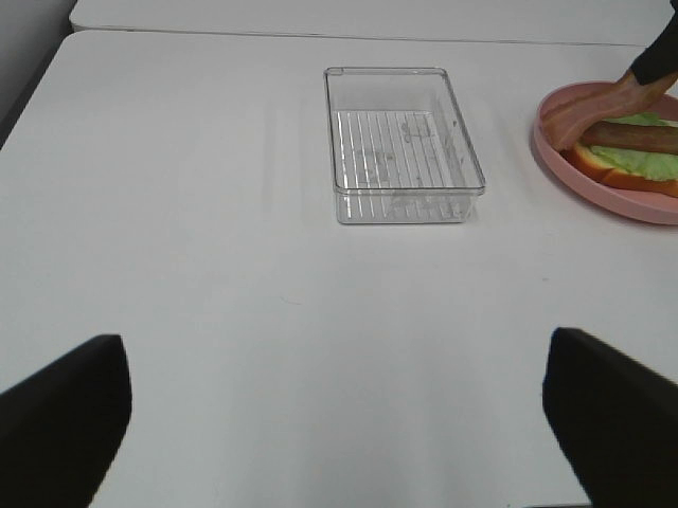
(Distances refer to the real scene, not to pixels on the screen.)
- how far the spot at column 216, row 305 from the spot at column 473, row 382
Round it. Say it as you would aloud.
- Twenty centimetres
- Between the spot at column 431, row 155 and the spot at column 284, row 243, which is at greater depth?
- The spot at column 431, row 155
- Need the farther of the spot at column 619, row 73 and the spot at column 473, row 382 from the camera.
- The spot at column 619, row 73
